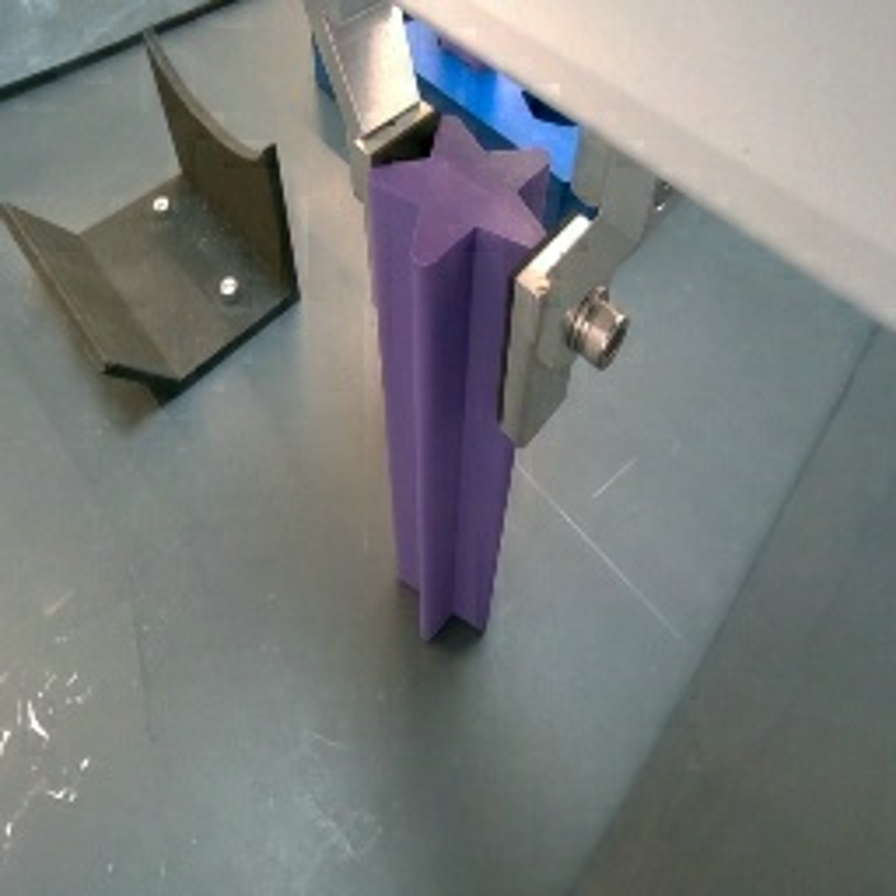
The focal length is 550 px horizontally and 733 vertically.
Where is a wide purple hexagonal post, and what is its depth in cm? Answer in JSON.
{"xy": [453, 229], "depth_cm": 11.7}
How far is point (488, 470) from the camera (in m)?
0.17
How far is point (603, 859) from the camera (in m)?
0.19
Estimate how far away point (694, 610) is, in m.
0.24
